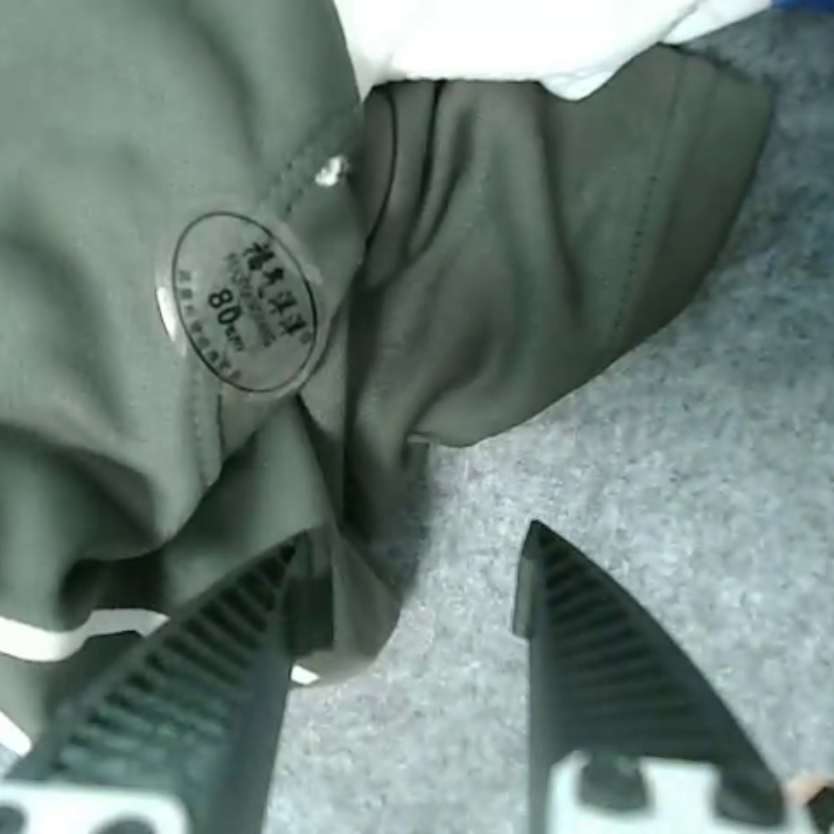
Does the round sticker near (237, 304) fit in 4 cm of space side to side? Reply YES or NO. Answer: YES
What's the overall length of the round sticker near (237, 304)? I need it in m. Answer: I'd guess 0.034 m.
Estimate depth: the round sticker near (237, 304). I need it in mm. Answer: That's 127 mm.
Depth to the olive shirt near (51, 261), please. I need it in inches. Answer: Roughly 4.8 in.
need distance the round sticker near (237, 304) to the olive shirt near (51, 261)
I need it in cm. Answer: That's roughly 2.9 cm.
